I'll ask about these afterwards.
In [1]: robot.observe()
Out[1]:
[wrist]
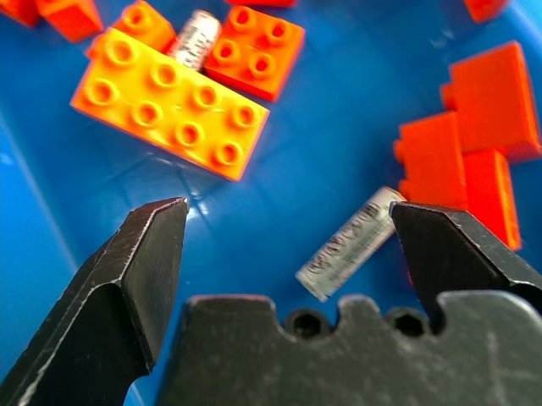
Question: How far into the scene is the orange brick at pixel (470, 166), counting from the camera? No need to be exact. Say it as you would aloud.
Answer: one hundred eight millimetres

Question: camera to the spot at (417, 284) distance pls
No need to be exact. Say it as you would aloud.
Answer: ninety-one millimetres

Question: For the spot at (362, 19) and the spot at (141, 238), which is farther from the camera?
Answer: the spot at (362, 19)

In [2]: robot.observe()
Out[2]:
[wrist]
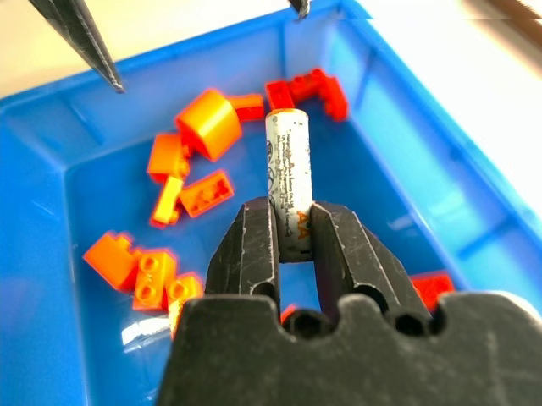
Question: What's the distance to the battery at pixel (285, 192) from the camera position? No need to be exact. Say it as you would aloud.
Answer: one hundred millimetres

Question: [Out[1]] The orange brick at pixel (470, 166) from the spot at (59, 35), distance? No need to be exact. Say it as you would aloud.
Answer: one hundred seventy-three millimetres

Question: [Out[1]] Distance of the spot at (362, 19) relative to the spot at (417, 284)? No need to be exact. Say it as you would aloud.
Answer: one hundred twelve millimetres

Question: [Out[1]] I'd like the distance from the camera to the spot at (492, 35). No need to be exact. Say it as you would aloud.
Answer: one hundred thirty-two millimetres

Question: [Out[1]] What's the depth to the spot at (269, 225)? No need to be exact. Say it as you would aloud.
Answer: one hundred twenty-nine millimetres

